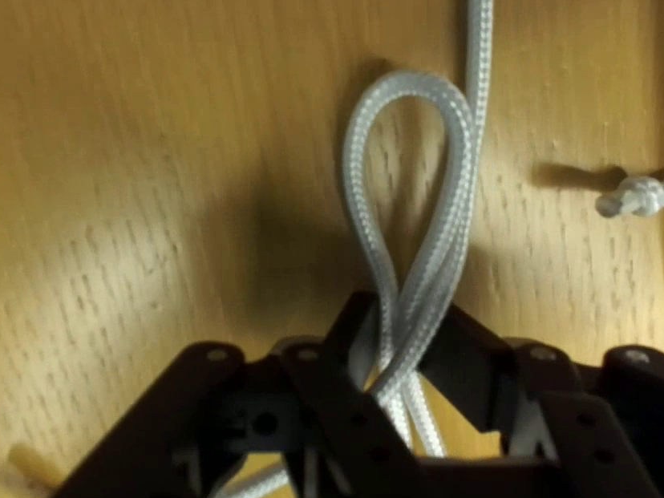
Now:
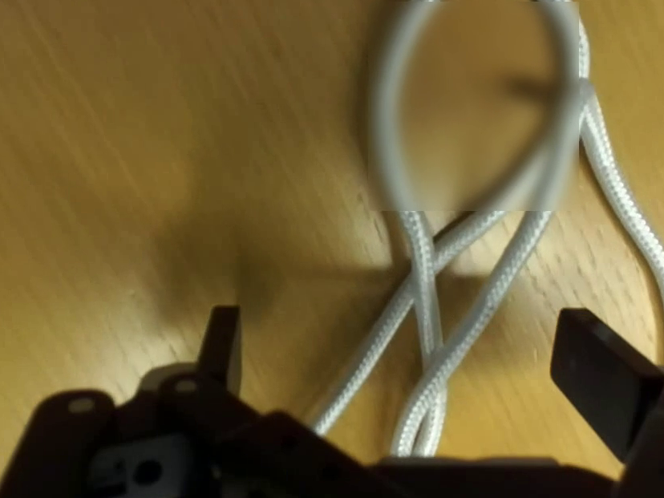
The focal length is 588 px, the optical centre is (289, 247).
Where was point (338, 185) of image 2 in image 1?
out of view
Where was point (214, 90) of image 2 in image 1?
out of view
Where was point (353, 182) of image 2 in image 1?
out of view
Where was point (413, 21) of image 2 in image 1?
out of view
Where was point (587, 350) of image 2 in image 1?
on the gripper
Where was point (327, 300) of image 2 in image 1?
out of view
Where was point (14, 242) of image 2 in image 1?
out of view
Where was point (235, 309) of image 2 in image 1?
on the gripper
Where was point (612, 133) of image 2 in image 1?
out of view
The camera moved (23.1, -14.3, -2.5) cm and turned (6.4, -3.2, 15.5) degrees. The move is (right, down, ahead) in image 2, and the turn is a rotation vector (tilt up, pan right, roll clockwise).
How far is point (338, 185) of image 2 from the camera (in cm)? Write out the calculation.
Same point in image 1: out of view, so can't triangulate
Depth by eye ≈ 17.8 cm
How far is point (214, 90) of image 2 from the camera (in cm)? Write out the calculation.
Same point in image 1: out of view, so can't triangulate
Depth by eye ≈ 17.1 cm
